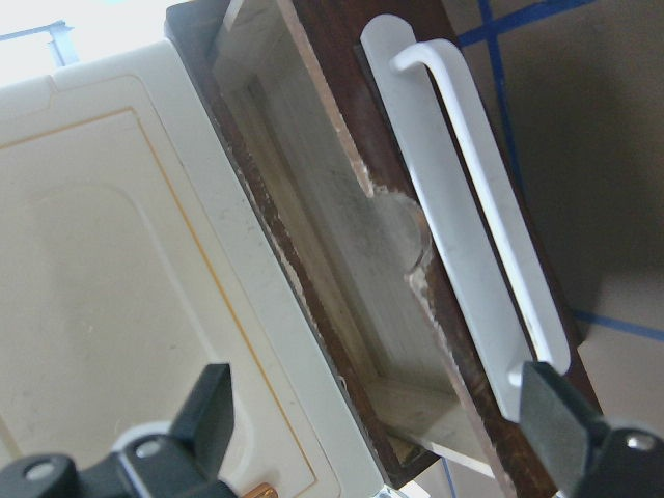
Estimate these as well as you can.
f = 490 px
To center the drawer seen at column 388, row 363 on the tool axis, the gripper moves 24 mm to the right and 112 mm down.
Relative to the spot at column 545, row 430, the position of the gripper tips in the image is higher.
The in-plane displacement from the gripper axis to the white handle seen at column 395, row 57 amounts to 11 mm to the right and 108 mm up.
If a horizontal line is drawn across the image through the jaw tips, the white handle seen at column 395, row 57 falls above it.
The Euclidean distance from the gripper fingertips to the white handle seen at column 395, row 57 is 132 mm.
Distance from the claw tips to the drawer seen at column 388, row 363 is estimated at 264 mm.
